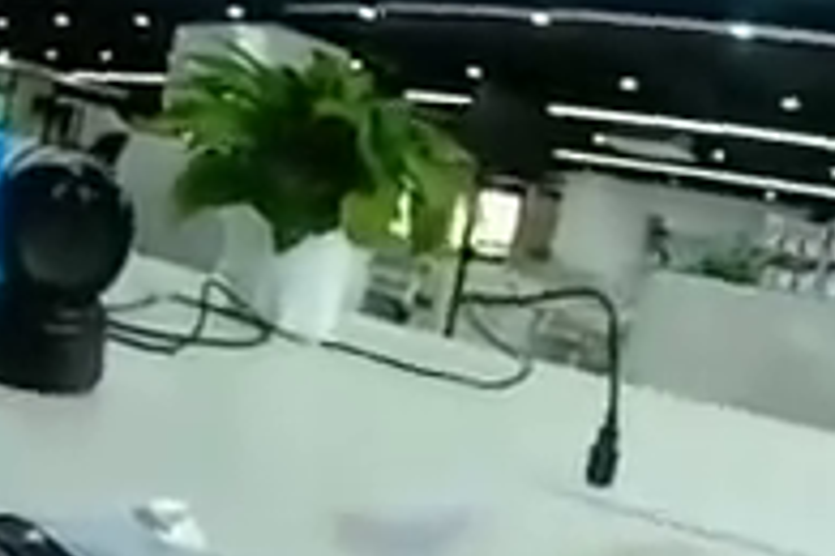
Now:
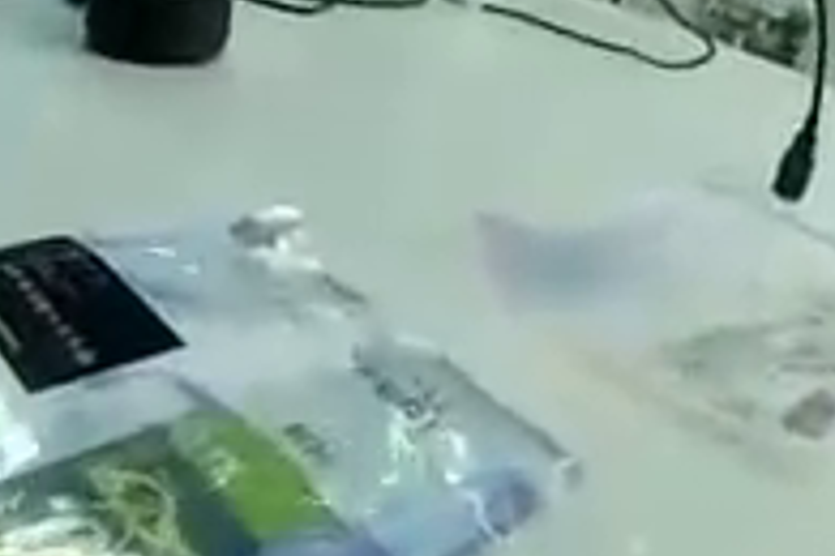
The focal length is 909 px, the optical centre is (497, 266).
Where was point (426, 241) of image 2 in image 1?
[287, 532]
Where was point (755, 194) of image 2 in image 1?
[569, 484]
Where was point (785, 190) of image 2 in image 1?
[596, 477]
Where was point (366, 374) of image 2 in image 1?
out of view
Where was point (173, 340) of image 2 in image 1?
out of view
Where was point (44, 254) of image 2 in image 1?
out of view
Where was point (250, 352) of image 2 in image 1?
out of view
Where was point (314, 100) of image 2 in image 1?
[181, 425]
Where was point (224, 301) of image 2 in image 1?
out of view
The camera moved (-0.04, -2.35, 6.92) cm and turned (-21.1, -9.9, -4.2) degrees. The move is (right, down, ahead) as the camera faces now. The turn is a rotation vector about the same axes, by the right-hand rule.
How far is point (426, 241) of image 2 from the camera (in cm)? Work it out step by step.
Match in image 1: (287, 532)
Lens distortion: too large to triangulate
Estimated depth ≈ 31.1 cm
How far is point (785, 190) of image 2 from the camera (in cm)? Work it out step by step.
Match in image 1: (596, 477)
Lens distortion: too large to triangulate
Estimated depth ≈ 46.3 cm
